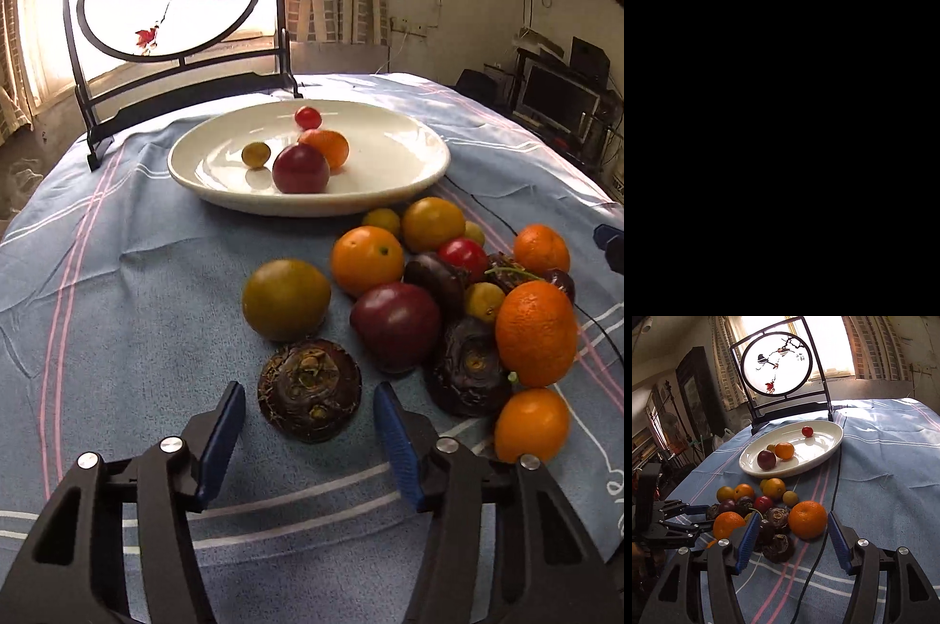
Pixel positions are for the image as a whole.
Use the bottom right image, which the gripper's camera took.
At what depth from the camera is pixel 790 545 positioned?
0.15 metres

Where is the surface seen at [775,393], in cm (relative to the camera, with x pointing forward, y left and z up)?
(55.7, 4.8, 32.3)

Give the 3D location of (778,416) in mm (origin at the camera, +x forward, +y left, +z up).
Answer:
(613, 36, 238)

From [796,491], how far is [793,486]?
0.048 ft

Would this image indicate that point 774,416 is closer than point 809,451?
No

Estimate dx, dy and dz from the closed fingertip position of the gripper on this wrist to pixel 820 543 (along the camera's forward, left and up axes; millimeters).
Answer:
(23, -30, -41)

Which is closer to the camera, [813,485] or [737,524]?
[737,524]

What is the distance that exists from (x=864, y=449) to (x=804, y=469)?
0.432ft

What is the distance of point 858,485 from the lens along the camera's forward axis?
0.20 metres

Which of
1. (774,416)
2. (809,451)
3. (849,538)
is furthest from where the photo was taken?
(774,416)

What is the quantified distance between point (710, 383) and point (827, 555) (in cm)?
192.6

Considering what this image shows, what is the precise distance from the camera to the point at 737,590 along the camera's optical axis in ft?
0.38

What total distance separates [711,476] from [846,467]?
376 mm

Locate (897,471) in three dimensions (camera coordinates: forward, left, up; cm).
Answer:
(19.2, -18.5, 0.0)

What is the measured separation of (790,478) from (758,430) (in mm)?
458

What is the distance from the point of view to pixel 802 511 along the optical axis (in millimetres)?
156

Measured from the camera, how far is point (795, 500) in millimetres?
208

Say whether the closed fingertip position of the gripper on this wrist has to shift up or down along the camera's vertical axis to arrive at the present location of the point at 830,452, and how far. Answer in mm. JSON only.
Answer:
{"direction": "up", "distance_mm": 74}

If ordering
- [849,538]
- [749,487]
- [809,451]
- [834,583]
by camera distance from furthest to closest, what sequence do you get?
[809,451] → [749,487] → [834,583] → [849,538]

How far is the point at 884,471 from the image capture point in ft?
0.60

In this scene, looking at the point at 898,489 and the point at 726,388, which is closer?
the point at 898,489

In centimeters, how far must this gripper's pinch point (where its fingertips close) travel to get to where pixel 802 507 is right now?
3.4

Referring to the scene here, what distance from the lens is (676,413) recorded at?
168.4 cm

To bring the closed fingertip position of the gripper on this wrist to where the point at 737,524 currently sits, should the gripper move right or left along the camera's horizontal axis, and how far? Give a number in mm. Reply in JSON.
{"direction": "left", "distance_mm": 65}

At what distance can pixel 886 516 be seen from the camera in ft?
0.46

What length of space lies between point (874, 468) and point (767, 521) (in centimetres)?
17.9

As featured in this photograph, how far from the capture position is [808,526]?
0.14 metres
